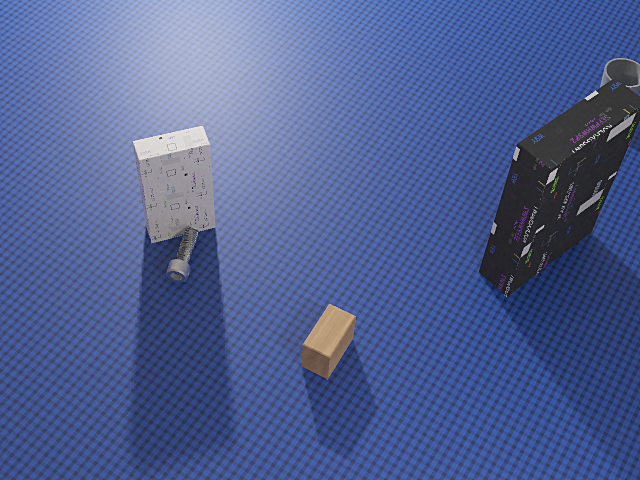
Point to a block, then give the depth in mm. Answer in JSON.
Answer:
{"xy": [328, 341], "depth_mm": 1270}

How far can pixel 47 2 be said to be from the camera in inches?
68.16

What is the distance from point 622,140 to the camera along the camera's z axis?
1.287 m

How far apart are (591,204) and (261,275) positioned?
0.475 metres

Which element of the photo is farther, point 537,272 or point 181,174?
point 537,272

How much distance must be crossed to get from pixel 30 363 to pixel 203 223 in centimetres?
31.2

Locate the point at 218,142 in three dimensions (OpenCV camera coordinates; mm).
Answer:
(-160, -153, 1549)

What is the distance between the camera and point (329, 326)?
1284mm

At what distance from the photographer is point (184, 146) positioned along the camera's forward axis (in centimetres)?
129.9

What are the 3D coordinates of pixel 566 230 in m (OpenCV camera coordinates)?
(0.346, -0.013, 1.380)

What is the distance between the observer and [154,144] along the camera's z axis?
1299mm

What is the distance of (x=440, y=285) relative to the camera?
1403 millimetres

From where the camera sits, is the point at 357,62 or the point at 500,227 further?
the point at 357,62

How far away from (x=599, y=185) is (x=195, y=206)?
561 millimetres

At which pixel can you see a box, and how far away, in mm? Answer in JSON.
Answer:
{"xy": [175, 182], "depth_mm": 1339}

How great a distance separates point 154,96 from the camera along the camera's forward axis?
5.262 feet

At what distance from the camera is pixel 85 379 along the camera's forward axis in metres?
1.287

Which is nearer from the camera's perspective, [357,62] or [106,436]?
[106,436]

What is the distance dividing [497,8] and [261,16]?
42.6 cm
